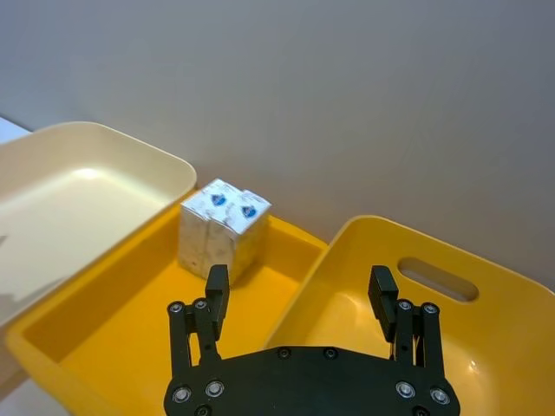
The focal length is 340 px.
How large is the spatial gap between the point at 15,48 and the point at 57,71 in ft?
0.28

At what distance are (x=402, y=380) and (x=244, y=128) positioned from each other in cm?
31.0

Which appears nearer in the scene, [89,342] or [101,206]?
[89,342]

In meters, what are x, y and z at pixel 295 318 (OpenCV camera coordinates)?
(0.013, 0.089, 0.275)

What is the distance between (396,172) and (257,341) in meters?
0.22

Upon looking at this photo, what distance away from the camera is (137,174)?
499 millimetres

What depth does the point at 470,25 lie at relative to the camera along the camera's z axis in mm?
233

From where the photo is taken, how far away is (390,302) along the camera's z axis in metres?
0.15

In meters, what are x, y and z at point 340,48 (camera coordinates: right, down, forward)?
(0.051, -0.133, 0.282)

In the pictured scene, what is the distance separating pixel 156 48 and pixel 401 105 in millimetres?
272

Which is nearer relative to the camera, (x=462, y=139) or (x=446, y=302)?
(x=462, y=139)

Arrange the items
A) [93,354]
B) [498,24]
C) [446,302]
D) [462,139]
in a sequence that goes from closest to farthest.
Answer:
[498,24], [462,139], [93,354], [446,302]

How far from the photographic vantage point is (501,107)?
248 millimetres

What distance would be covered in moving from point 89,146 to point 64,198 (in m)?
0.09

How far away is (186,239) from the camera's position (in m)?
0.37

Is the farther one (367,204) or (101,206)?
(101,206)

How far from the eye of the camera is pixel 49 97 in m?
0.53

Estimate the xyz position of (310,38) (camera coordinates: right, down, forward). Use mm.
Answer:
(27, -145, 290)

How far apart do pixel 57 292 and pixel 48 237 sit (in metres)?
0.17

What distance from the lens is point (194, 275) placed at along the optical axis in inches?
15.66

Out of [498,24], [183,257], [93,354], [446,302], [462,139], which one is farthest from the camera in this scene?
[183,257]

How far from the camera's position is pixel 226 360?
11.8 cm

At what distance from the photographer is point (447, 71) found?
9.96 inches
